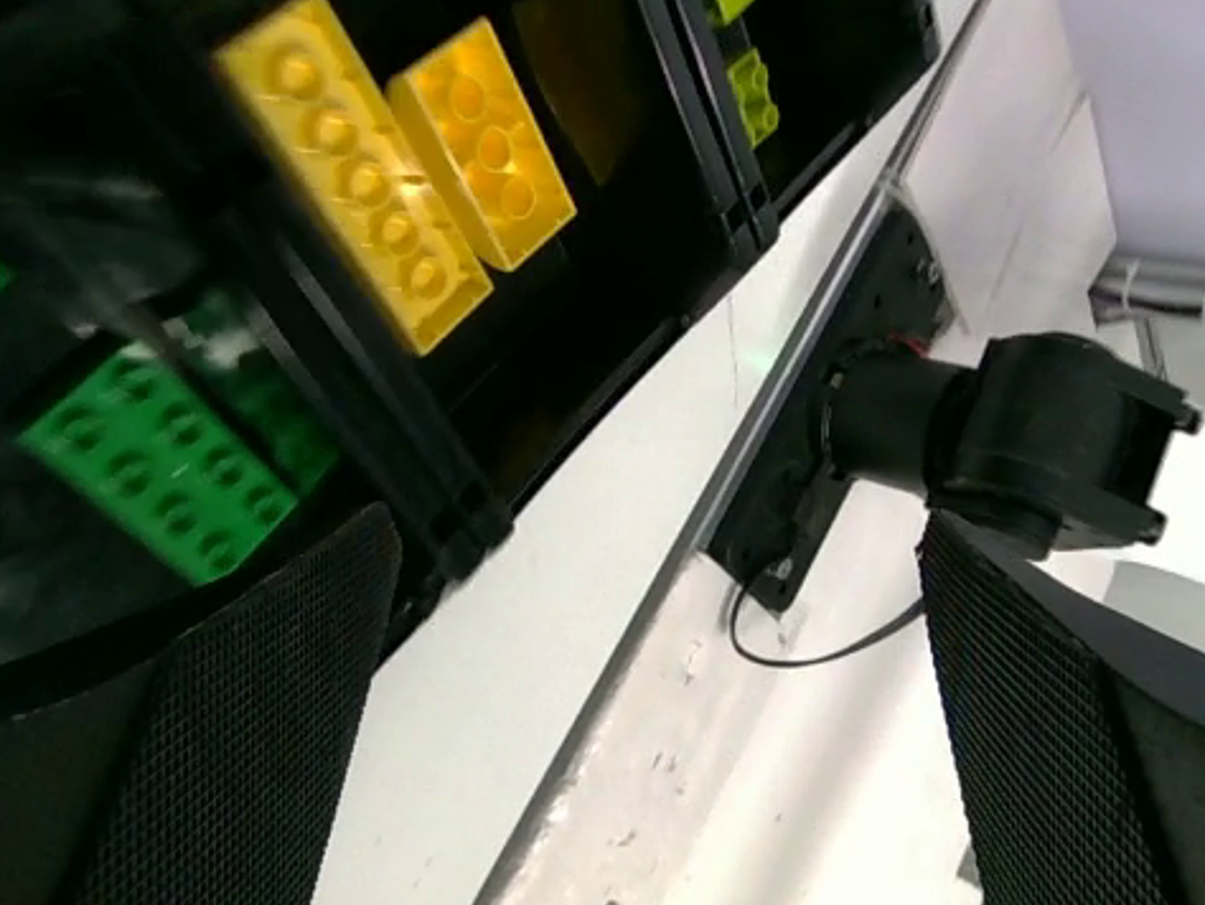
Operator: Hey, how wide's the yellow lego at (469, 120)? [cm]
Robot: 3 cm
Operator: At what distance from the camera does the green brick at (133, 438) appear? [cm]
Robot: 24 cm
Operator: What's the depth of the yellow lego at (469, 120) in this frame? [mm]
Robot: 275 mm
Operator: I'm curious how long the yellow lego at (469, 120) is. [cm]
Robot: 6 cm
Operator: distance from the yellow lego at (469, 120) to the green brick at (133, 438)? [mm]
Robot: 119 mm
